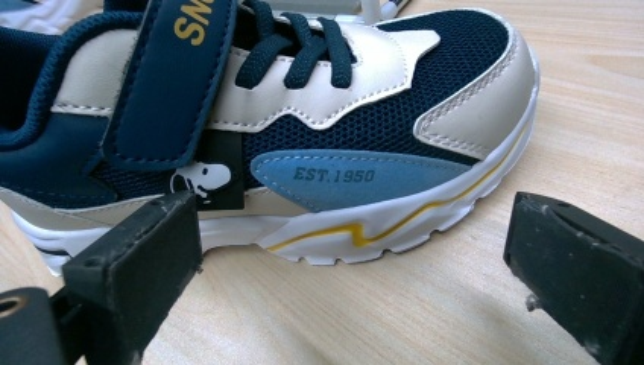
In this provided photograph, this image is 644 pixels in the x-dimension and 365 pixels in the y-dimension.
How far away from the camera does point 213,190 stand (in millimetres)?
96

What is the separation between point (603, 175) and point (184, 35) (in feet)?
0.491

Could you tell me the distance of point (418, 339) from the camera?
0.104 m

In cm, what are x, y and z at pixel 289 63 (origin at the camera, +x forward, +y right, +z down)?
(10.1, -1.0, -3.6)

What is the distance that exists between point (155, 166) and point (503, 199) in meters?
0.121

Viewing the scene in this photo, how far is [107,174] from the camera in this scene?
0.093 meters

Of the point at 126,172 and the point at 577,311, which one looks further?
the point at 126,172

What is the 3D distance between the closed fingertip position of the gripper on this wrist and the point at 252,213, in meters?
0.033

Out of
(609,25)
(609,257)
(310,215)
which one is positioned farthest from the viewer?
(609,25)

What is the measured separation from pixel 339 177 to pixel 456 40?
6.5cm

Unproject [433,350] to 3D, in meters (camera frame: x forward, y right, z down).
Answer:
(0.102, 0.035, 0.052)

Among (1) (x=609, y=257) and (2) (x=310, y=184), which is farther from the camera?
(2) (x=310, y=184)

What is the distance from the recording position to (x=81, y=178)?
9.4 cm

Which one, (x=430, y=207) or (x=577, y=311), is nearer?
(x=577, y=311)

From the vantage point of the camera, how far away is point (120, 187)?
0.097 metres

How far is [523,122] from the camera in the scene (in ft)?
0.377

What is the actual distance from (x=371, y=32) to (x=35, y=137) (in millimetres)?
109

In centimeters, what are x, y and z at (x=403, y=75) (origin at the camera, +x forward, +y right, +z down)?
(10.5, 2.6, -3.4)

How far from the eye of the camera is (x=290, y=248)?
0.125 metres

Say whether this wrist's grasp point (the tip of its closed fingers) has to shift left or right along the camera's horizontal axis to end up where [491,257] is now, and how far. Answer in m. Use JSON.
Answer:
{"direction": "right", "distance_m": 0.050}

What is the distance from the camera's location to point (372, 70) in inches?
4.15

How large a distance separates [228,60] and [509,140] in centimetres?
9.6

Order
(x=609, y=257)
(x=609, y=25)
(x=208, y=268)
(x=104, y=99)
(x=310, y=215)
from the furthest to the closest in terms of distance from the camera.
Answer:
(x=609, y=25), (x=208, y=268), (x=310, y=215), (x=104, y=99), (x=609, y=257)

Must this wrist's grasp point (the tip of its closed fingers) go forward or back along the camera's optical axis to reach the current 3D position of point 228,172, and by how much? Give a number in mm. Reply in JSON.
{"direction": "back", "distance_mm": 17}

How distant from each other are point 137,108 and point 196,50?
0.020 m

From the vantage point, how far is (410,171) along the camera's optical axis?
105mm

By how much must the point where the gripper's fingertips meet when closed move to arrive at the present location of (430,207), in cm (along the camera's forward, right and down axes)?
(0.1, 2.8, 0.2)
